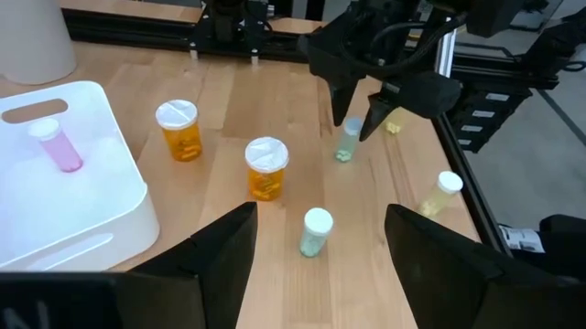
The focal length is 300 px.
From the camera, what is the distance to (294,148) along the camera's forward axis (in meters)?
0.41

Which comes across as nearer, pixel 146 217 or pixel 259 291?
pixel 146 217

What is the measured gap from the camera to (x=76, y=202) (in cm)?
32.1

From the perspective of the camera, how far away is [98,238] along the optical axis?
0.24 metres

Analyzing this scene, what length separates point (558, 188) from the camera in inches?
63.42

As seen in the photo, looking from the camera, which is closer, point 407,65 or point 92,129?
point 407,65

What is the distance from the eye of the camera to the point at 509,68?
602mm

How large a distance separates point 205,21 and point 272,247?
44.6cm

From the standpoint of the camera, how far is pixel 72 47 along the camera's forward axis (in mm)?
506

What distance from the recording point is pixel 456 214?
1.227 ft

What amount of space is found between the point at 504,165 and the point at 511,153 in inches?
5.58

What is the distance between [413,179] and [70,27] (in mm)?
622

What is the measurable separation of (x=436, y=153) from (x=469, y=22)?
9.40 inches

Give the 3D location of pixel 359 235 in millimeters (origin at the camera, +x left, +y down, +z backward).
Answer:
(-73, 78, -339)

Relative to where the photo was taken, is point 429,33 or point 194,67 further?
point 194,67

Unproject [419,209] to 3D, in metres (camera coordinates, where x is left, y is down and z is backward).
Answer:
(-0.156, 0.053, -0.372)

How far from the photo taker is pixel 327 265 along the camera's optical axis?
1.024ft

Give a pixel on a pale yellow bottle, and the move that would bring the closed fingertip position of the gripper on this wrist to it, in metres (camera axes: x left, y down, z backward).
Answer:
(440, 191), offset (-0.152, 0.008, -0.220)
